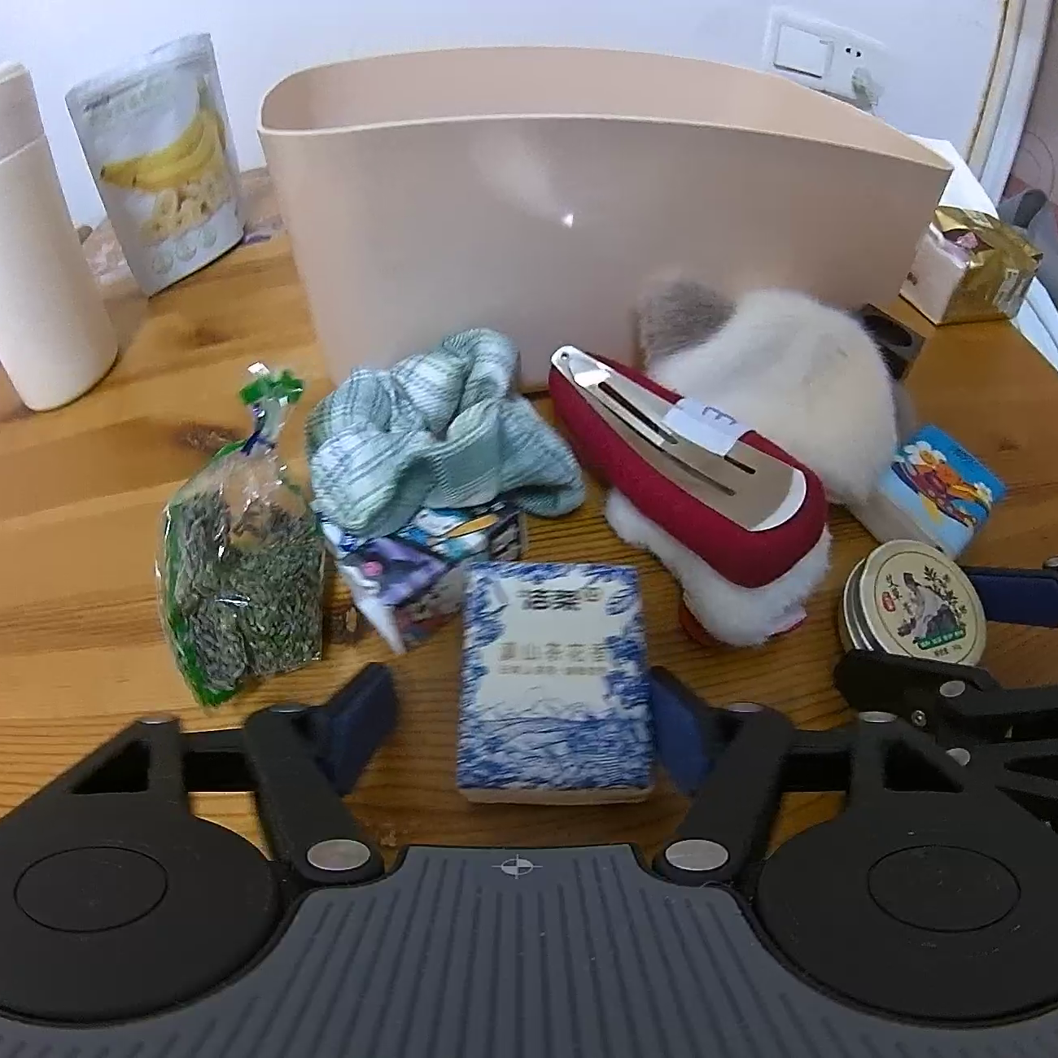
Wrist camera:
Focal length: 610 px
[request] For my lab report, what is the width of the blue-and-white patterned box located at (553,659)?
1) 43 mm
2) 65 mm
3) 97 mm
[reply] 1) 43 mm
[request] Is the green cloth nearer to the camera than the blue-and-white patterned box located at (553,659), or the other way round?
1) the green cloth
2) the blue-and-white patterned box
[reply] 2) the blue-and-white patterned box
